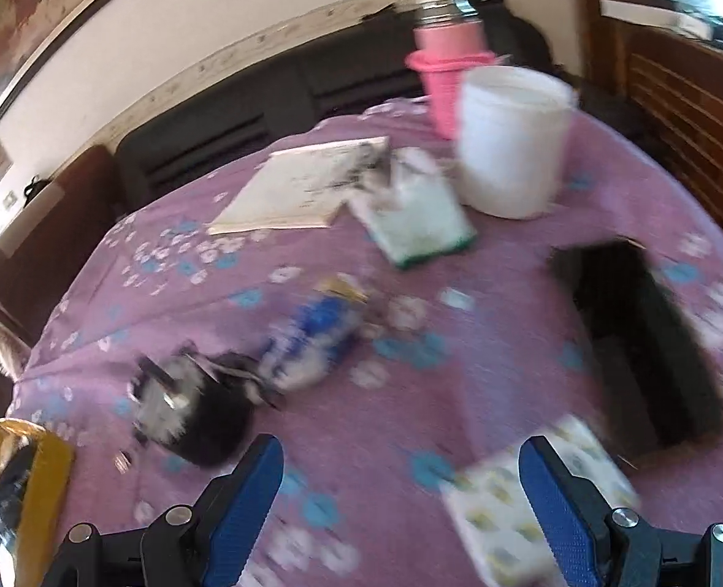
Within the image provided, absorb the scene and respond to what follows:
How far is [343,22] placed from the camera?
1.242 metres

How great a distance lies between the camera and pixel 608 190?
252mm

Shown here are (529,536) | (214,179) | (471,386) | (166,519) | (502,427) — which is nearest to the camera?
(166,519)

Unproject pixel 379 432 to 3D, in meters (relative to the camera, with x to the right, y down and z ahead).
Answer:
(0.009, 0.077, 0.199)

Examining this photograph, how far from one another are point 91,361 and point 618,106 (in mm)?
1334

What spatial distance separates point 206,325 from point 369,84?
120.5cm

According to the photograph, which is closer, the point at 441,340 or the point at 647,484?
the point at 647,484

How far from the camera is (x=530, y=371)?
19.3 centimetres

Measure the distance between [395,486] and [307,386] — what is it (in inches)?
3.56

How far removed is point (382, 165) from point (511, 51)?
110.4 cm

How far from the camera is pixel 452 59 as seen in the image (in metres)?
0.331

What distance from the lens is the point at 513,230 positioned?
10.64 inches

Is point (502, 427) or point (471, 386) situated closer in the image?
point (502, 427)

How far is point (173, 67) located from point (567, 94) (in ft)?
5.703

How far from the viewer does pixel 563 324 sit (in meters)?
0.206

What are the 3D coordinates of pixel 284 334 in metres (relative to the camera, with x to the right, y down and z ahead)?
(-0.049, 0.025, 0.234)

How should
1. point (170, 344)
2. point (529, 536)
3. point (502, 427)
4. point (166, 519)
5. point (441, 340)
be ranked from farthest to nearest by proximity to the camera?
point (170, 344)
point (441, 340)
point (502, 427)
point (529, 536)
point (166, 519)

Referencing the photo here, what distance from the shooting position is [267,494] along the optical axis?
0.308ft

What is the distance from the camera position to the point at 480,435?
177 millimetres

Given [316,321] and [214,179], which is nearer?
[316,321]

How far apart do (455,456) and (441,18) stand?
1.307 feet

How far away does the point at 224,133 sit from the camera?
1344 mm

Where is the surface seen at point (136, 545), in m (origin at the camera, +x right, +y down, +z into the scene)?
(-0.053, 0.054, 0.060)
